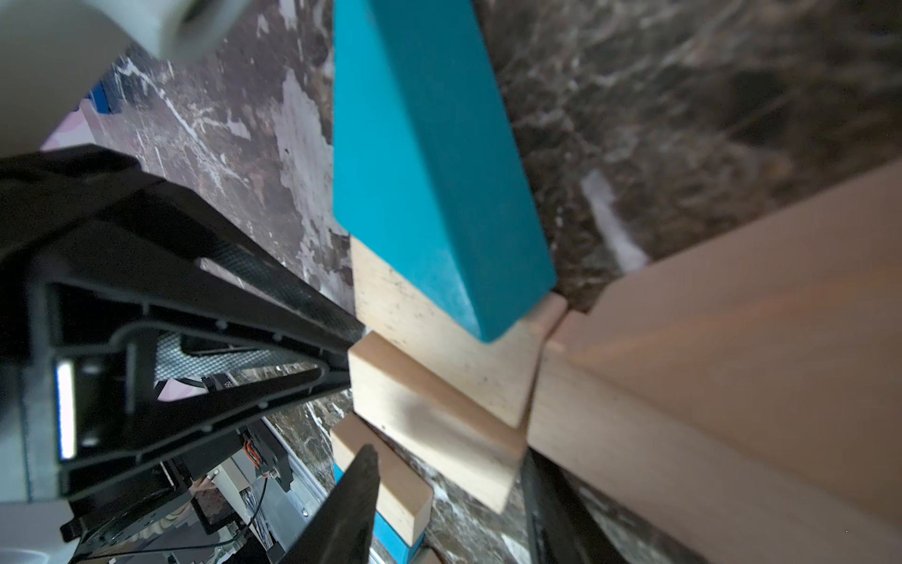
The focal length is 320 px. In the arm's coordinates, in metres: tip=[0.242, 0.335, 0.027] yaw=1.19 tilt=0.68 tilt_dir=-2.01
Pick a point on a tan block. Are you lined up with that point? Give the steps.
Tan block: pixel (439, 419)
Going straight down, the gripper lands at: (449, 463)
Offset right in the image ~ -0.002 m
Offset up in the image ~ 0.016 m
Image right, in the arm's axes = (cos(yaw), sin(yaw)) = (cos(1.19), sin(1.19)) = (0.372, 0.928)
Image up, in the arm's axes = (-sin(yaw), cos(yaw)) = (-0.928, 0.372)
Move = offset right * image right + offset up * image up = -0.002 * (0.372, 0.928) + 0.016 * (-0.928, 0.372) = (-0.016, 0.004) m
Target = tip + move = (0.242, 0.335) + (-0.016, 0.004) = (0.226, 0.339) m
Length of the move = sqrt((-0.016)**2 + 0.004**2) = 0.016 m
Lined up (within 0.02 m)? 0.016 < 0.02, so yes
